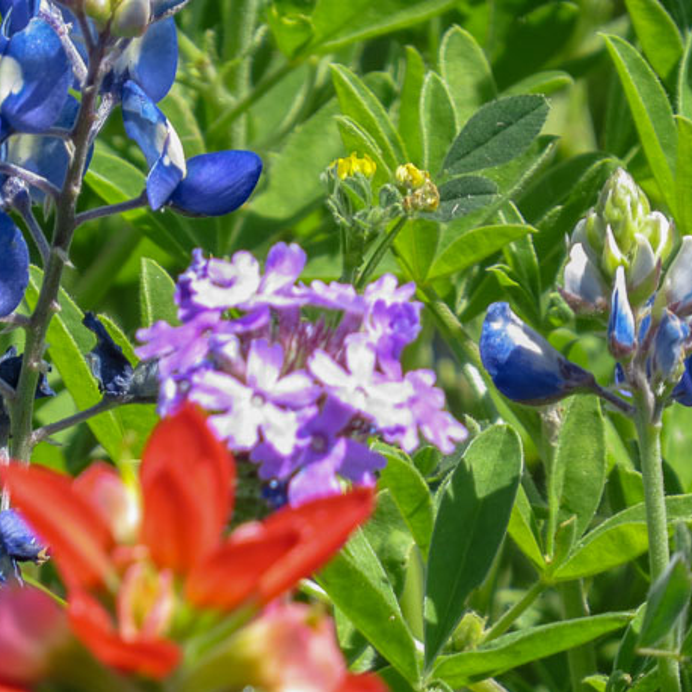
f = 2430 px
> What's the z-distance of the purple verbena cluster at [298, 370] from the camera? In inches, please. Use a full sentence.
In this image, the depth of the purple verbena cluster at [298, 370] is roughly 9.5in.
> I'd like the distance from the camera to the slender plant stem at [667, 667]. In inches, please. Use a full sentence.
The camera sees the slender plant stem at [667, 667] at a depth of 10.7in.
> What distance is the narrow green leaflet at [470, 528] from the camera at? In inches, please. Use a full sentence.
The distance between the camera and the narrow green leaflet at [470, 528] comes out to 11.4in.
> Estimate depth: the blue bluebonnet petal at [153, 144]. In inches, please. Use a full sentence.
Along the camera's viewing axis, the blue bluebonnet petal at [153, 144] is 10.7in out.
